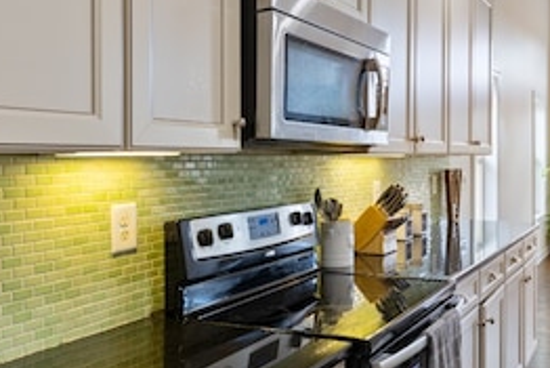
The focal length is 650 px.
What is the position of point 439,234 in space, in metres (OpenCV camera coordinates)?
(0.87, 0.27, 3.34)

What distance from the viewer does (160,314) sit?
1.84 meters

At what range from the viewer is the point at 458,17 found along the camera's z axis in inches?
126

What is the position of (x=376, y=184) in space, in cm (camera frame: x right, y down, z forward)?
(51, 0, 319)

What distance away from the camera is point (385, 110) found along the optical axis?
6.99 feet

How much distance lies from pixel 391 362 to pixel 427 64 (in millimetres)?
1623

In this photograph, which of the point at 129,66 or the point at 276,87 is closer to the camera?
the point at 129,66

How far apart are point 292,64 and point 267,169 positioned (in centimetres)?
71

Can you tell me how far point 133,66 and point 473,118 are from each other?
259 centimetres

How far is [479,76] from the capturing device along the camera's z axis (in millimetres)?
3590

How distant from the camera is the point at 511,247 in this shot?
116 inches

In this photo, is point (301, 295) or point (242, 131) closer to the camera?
point (242, 131)

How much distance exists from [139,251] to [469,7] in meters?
2.40

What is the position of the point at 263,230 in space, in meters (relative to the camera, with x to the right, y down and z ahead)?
(-0.02, 0.15, 2.13)

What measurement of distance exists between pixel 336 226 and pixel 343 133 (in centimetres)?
63

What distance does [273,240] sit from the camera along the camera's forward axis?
2.17m

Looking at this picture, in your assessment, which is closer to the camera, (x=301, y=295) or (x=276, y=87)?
(x=276, y=87)

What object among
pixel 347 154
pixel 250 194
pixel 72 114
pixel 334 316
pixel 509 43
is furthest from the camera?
pixel 509 43

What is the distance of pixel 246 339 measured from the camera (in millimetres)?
1574

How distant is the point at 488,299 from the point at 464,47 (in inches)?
55.3

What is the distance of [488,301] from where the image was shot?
8.58 ft

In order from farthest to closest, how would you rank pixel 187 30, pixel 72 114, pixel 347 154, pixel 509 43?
pixel 509 43
pixel 347 154
pixel 187 30
pixel 72 114

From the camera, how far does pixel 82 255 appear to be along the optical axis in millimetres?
1638
